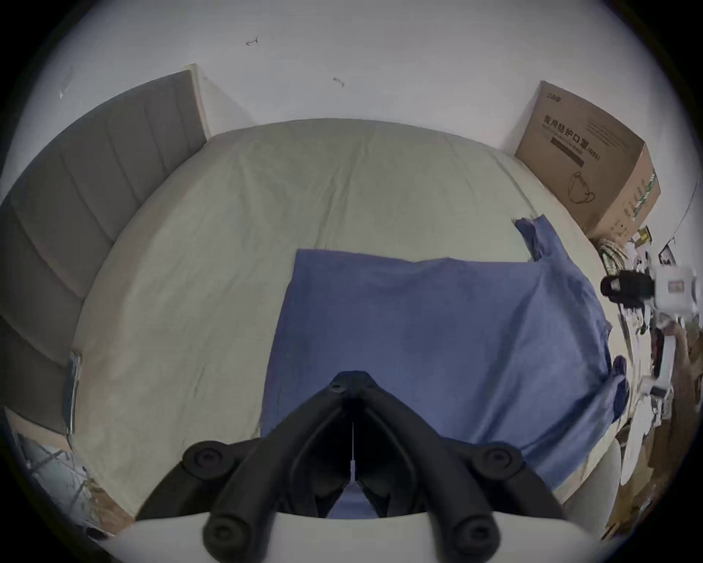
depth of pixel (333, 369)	7.5in.
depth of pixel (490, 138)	27.5in.
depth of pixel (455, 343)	8.3in.
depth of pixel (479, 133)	27.3in.
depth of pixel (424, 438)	2.1in.
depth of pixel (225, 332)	8.0in.
